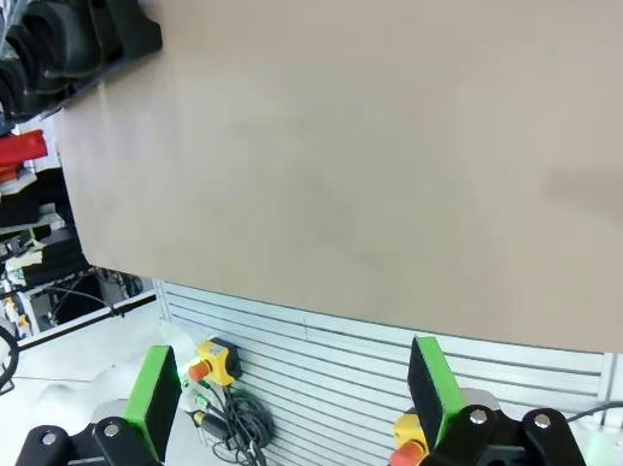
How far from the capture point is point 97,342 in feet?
3.824

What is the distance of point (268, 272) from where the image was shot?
0.544 meters

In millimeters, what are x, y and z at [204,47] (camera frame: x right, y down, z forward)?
(-133, -234, 507)

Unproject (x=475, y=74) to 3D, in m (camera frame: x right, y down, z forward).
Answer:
(0.131, -0.125, 0.316)

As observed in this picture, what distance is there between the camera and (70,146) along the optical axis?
87.8cm

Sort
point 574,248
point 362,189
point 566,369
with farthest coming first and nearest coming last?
point 566,369 → point 362,189 → point 574,248

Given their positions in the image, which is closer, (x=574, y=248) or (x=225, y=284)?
(x=574, y=248)

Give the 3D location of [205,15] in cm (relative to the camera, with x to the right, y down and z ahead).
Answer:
(-13.0, -27.2, 48.8)

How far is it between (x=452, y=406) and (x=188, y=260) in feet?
1.966

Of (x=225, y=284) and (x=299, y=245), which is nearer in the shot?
(x=299, y=245)

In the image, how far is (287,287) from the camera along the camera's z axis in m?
0.529

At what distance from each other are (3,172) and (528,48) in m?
2.057

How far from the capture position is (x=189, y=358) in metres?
0.950

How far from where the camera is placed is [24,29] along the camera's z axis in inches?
19.37

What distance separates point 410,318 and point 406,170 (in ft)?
0.483

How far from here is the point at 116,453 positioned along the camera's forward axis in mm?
87

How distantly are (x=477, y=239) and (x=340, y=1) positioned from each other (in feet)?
0.816

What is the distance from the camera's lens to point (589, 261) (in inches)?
11.64

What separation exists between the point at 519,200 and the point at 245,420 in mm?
811

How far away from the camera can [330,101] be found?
1.356 ft

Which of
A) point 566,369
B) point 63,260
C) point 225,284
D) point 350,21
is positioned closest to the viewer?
point 350,21

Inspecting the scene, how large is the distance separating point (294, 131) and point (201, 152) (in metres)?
0.171

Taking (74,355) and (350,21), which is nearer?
(350,21)
